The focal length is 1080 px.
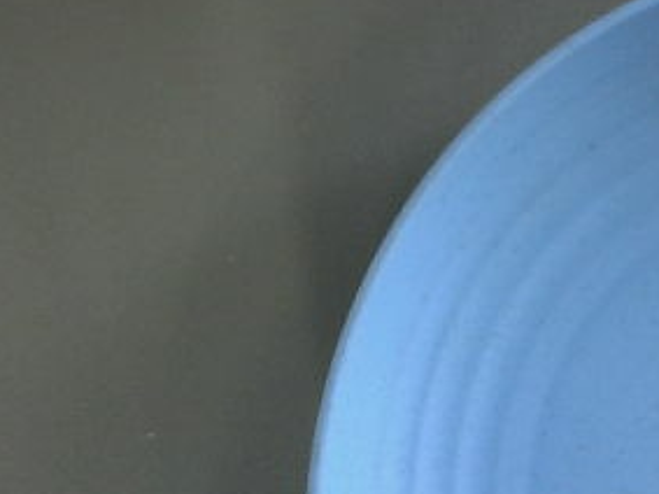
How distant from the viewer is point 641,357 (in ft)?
0.74

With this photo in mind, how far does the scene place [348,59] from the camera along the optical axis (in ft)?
0.75

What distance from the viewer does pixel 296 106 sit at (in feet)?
0.74

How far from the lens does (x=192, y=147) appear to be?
0.23m

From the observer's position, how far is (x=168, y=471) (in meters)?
0.23

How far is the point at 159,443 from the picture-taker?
22.6 centimetres

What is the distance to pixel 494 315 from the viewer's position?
21.9cm

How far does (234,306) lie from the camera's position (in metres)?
0.23

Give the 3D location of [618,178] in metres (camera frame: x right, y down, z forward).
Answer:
(0.059, -0.014, 0.221)

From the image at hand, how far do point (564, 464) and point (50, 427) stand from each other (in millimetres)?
105

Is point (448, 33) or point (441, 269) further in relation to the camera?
point (448, 33)

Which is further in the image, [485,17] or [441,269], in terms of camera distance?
[485,17]

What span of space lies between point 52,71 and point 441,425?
10.8 cm

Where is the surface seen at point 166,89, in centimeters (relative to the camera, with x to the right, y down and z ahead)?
(-3.4, -3.3, 22.6)

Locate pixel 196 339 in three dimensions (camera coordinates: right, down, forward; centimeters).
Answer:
(-2.7, 1.9, 22.6)

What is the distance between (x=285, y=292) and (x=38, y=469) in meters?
0.06

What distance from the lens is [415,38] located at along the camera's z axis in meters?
0.23

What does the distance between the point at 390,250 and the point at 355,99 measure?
0.04m

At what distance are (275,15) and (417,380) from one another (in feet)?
0.27

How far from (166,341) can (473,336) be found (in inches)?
2.47
